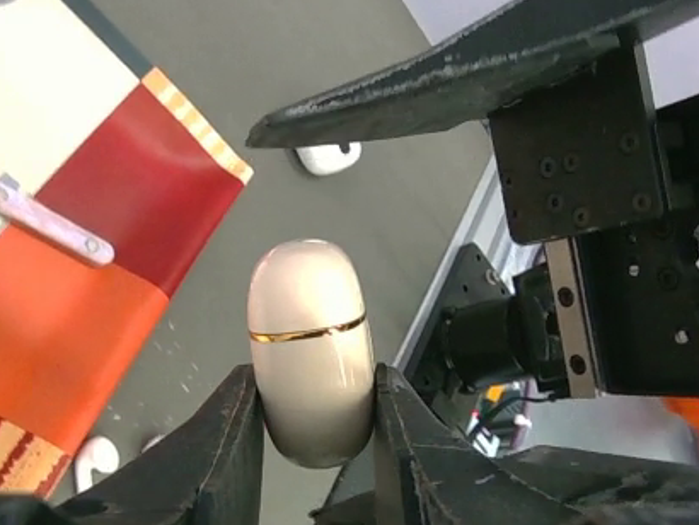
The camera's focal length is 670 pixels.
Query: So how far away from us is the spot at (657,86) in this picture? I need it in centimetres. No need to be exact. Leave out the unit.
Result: 65
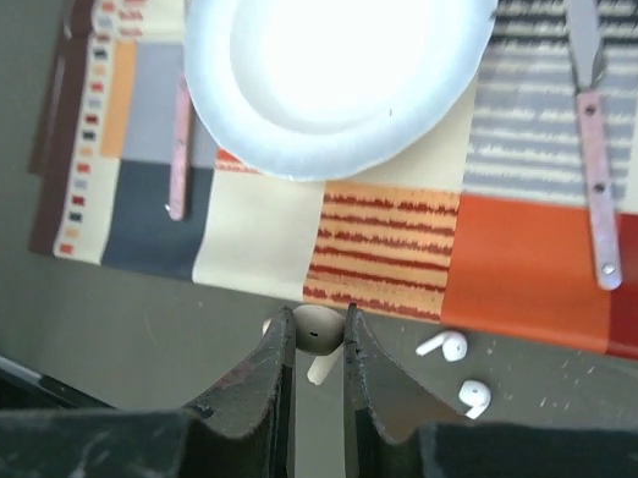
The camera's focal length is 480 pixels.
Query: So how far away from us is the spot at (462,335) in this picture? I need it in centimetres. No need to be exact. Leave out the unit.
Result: 29
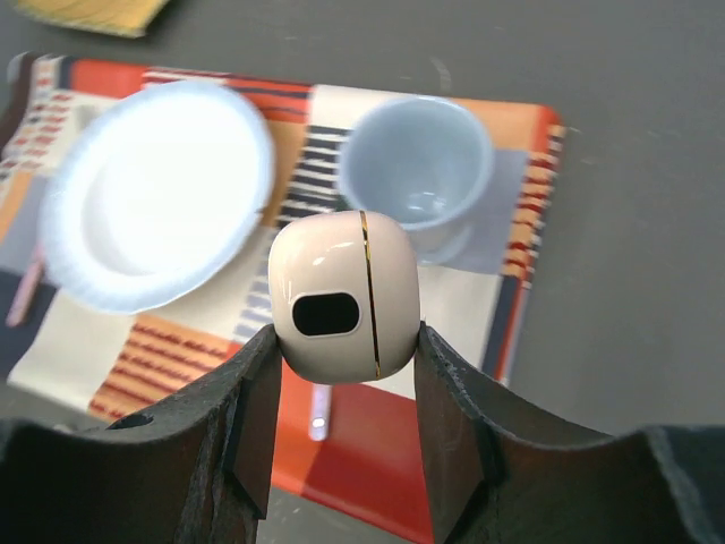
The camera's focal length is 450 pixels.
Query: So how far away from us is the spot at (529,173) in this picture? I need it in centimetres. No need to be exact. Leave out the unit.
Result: 32
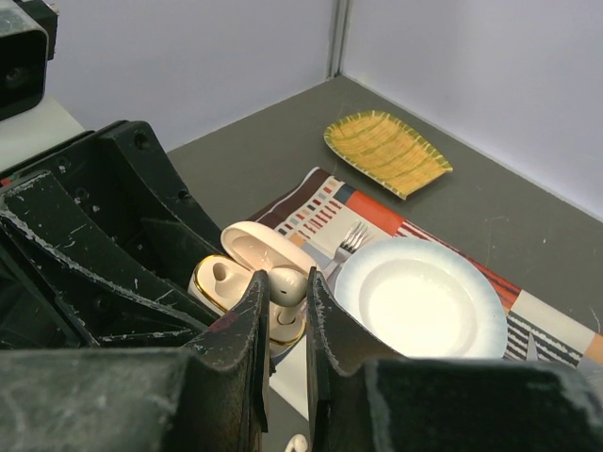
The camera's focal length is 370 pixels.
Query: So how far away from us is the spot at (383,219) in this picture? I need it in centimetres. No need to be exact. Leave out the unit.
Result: 57
